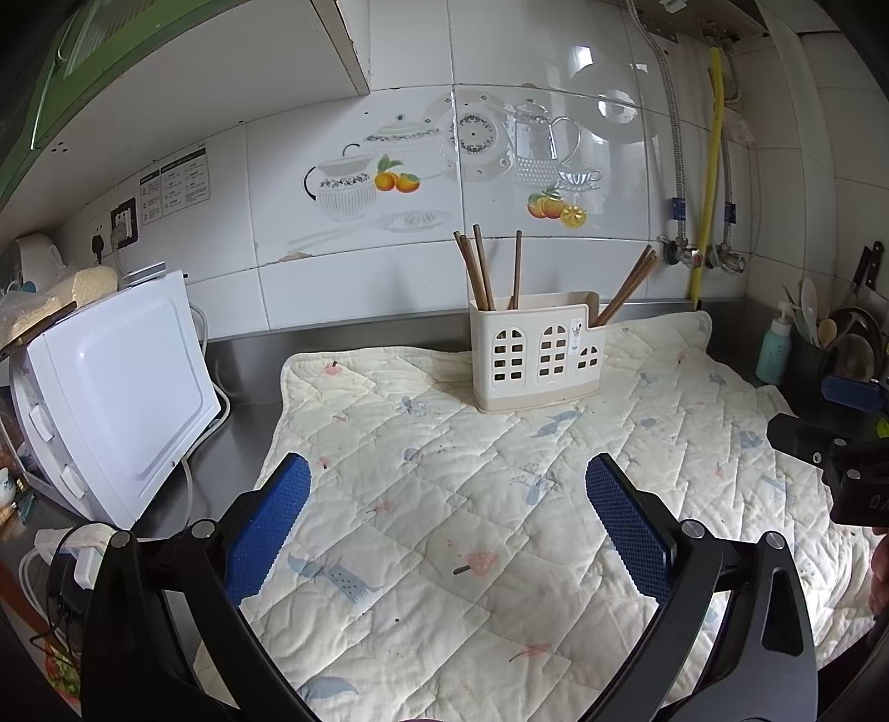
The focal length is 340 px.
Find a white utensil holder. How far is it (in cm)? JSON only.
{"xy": [538, 354], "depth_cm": 43.4}
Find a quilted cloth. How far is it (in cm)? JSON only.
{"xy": [449, 575], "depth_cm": 23.6}
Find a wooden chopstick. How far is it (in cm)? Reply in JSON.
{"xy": [461, 239], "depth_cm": 34.6}
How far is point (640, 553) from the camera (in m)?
0.068
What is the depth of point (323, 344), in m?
0.513
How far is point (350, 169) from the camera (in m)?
0.430
